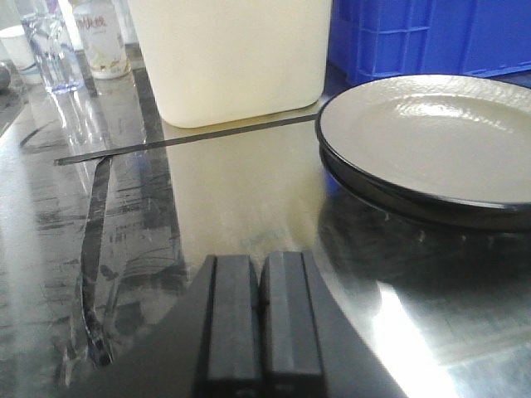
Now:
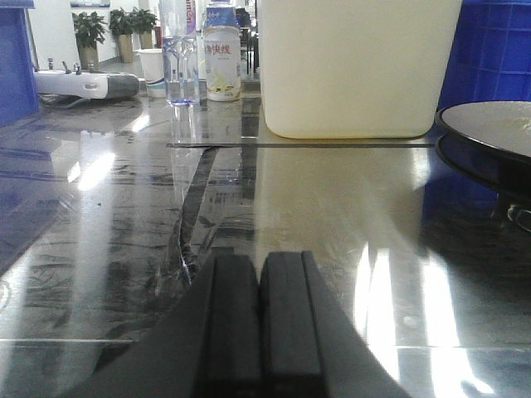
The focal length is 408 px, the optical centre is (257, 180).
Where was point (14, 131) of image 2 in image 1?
out of view
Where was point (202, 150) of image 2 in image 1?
[94, 164]
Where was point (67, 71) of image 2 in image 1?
out of view
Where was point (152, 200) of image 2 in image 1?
[47, 252]
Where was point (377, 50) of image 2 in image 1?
[257, 32]
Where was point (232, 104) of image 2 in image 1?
[122, 81]
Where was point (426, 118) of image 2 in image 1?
[316, 86]
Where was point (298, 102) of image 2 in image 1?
[187, 93]
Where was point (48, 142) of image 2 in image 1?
out of view
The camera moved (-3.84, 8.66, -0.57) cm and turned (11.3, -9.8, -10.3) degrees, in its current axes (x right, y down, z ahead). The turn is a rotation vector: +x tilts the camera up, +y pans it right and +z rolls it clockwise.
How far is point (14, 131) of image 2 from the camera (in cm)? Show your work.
Same point in image 1: out of view, so can't triangulate
Estimated depth ~ 56.0 cm
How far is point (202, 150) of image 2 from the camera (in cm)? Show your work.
Same point in image 1: (94, 164)
Lens distortion: small
Without the rotation = (94, 164) rotated by (-11.3, 9.8, 10.3) degrees = (168, 222)
Disparity in y = 222 - 150 = 72 px
Pixels from centre = 222 - 180 = 42 px
Depth = (focal length * move down - pixels from centre * move ahead) / disparity = (408 * 8.66 - 42 * (-0.57)) / 72 = (3533.28 - (-23.94)) / 72 = 3557.22 / 72 = 49.4 cm
